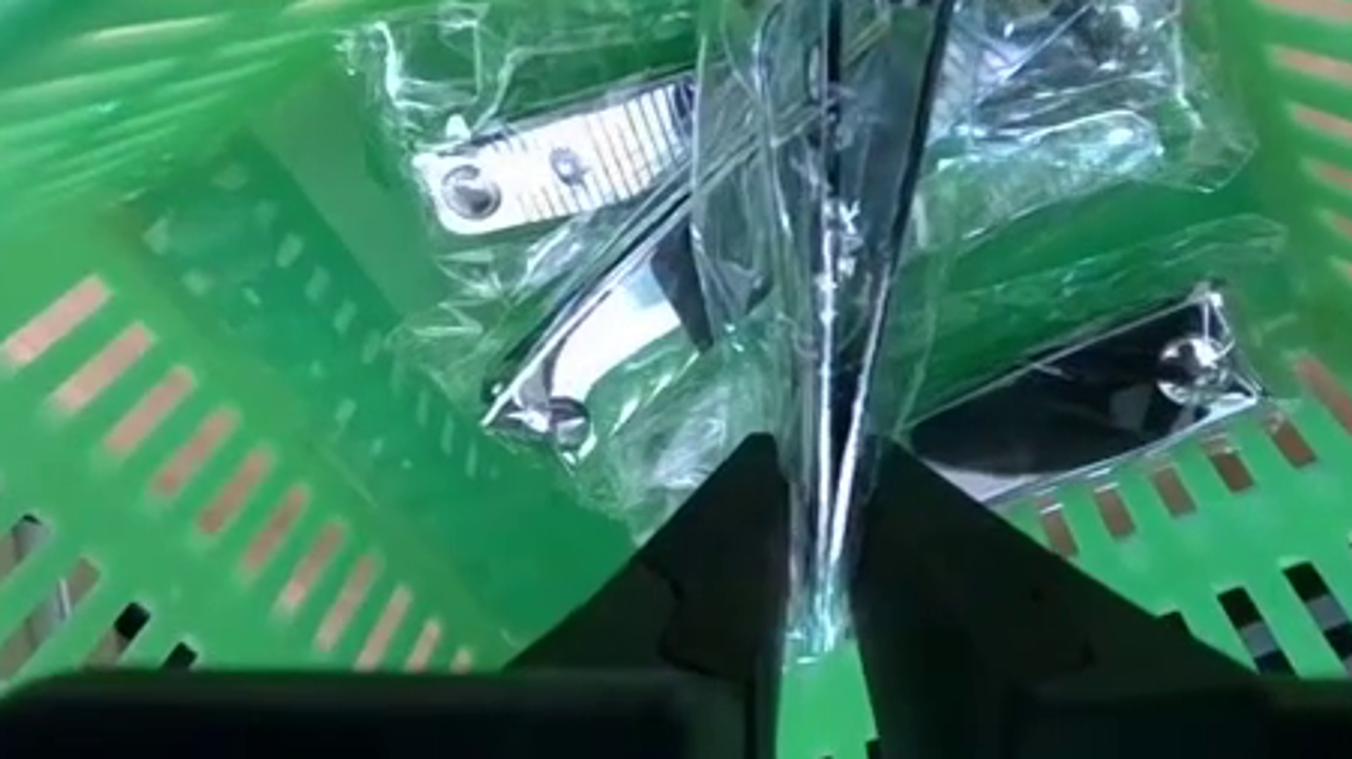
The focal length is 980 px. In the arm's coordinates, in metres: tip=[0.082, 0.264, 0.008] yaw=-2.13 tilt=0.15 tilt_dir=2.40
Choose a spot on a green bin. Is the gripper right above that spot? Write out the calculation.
Green bin: at (124, 34)
Where the gripper would land: (815, 408)
Gap right in the image ≈ -0.050 m
Gap up in the image ≈ 0.055 m
Image right, in the arm's axes = (cos(yaw), sin(yaw)) = (cos(-2.13), sin(-2.13)) = (-0.531, -0.848)
Image up, in the arm's axes = (-sin(yaw), cos(yaw)) = (0.848, -0.531)
Move = gap right × image right + gap up × image up = -0.050 × (-0.531, -0.848) + 0.055 × (0.848, -0.531) = (0.073, 0.013) m
New position = tip + move = (0.082, 0.264) + (0.073, 0.013) = (0.155, 0.277) m
Distance to move = √(0.073² + 0.013²) = 0.074 m
Lined up (within 0.02 m)? 0.074 ≥ 0.02, so no
